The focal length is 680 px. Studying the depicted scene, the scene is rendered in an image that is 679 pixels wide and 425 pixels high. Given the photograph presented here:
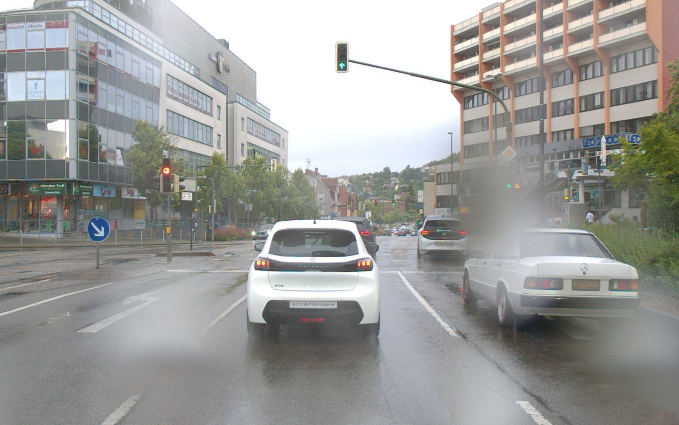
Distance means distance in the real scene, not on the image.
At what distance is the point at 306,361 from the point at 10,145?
62369 mm

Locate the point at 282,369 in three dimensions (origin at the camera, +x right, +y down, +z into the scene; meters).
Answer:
(-0.65, 1.70, 7.76)

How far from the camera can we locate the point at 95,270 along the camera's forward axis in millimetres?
16266

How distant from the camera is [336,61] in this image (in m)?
23.2

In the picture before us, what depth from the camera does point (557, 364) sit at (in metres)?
8.47

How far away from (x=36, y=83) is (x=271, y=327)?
49182mm

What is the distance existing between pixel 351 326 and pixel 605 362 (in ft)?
9.81

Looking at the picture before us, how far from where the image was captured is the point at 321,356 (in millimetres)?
7818

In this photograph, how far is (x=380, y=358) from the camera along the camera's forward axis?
792 centimetres

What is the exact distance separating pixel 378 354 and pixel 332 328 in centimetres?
76

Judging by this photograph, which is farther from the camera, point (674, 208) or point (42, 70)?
point (42, 70)

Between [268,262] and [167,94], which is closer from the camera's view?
[268,262]

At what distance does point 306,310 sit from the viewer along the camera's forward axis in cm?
791

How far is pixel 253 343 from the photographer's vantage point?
8.02 m

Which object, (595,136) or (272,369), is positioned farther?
(595,136)

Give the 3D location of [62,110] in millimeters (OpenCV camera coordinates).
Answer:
(-20903, -7344, 50744)

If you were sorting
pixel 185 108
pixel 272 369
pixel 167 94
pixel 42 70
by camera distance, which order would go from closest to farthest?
pixel 272 369 → pixel 42 70 → pixel 167 94 → pixel 185 108

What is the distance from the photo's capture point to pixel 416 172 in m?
8.05

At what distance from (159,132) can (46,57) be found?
35.1 ft

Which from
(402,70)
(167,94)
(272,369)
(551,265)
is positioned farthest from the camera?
(167,94)

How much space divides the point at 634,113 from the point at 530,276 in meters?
78.3

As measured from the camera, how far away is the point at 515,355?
781 cm

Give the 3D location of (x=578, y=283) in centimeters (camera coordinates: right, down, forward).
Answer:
(300, 85, 862)
